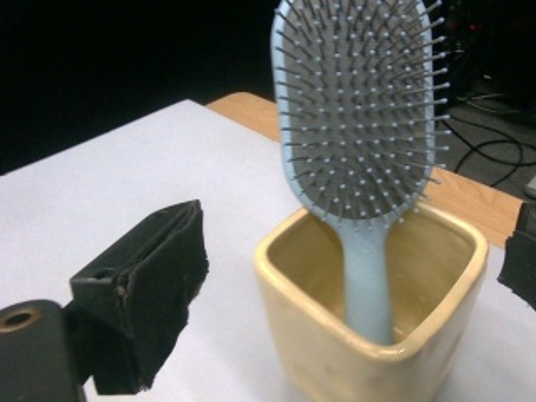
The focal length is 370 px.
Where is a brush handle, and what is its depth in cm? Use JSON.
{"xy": [367, 300], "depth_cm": 18.0}
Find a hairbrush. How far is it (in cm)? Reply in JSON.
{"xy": [355, 76], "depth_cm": 15.1}
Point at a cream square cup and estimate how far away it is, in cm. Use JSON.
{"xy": [342, 367], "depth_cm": 13.6}
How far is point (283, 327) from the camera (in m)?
0.160
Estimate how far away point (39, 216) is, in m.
0.359
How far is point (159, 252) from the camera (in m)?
0.070
